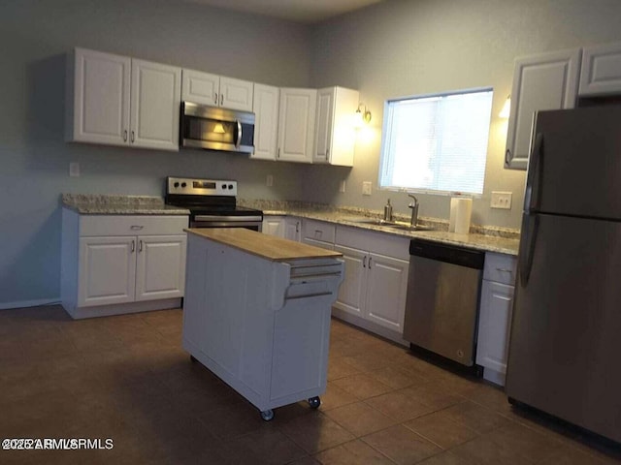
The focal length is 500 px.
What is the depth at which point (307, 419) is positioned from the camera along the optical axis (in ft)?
8.38

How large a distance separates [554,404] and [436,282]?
3.44ft

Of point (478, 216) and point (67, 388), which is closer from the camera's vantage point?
point (67, 388)

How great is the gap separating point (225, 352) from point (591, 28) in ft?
9.90

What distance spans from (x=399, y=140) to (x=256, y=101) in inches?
56.3

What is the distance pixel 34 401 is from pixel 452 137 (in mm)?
3453

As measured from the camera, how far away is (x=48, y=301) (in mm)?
4312

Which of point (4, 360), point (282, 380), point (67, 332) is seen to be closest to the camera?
point (282, 380)

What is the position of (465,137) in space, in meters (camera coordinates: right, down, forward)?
(1.24, -0.77, 4.04)

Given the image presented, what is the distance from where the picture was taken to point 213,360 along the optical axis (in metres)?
2.88

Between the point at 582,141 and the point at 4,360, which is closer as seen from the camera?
the point at 582,141

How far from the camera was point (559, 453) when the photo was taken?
2.40 metres

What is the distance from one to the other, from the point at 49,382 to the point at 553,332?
8.99 feet

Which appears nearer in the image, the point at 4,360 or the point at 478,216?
the point at 4,360

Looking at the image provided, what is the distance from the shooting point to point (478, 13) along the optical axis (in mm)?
3846

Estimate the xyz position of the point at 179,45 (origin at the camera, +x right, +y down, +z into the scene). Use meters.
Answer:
(-1.22, -1.76, 4.71)

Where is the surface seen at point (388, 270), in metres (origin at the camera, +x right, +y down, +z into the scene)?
(0.60, 0.29, 3.83)

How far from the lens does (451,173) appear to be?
4.15 metres

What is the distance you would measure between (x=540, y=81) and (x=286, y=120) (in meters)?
2.60

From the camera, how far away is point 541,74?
3074 mm

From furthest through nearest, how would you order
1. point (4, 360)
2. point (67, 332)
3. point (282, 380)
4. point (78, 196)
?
point (78, 196) > point (67, 332) > point (4, 360) > point (282, 380)

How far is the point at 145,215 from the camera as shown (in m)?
4.08

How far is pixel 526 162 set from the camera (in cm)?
314
